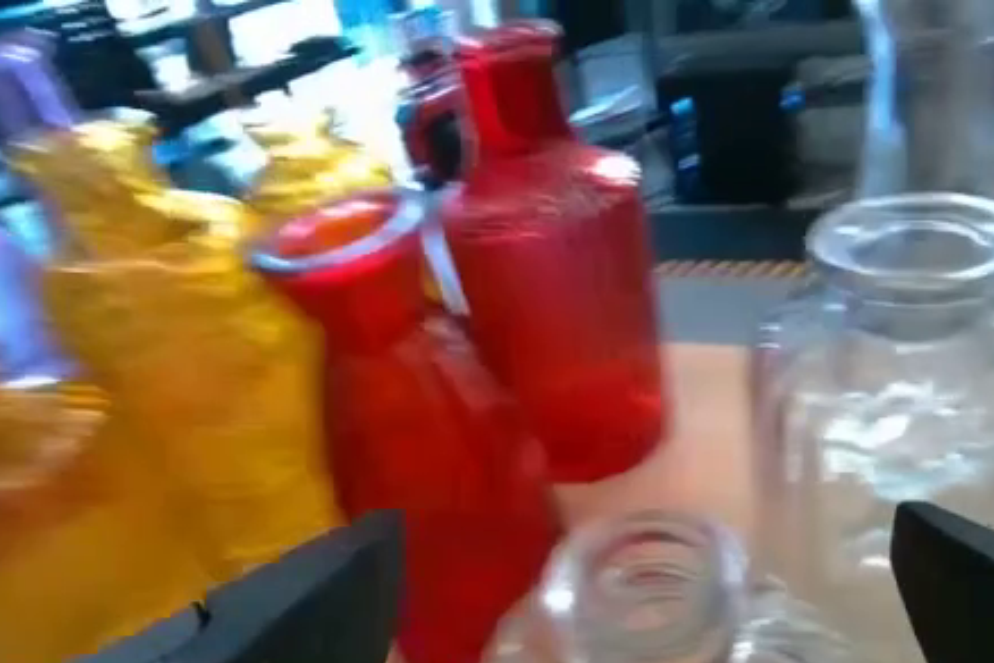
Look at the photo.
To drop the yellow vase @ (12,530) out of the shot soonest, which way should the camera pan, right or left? Right.
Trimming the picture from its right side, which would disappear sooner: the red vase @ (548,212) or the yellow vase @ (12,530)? The red vase.
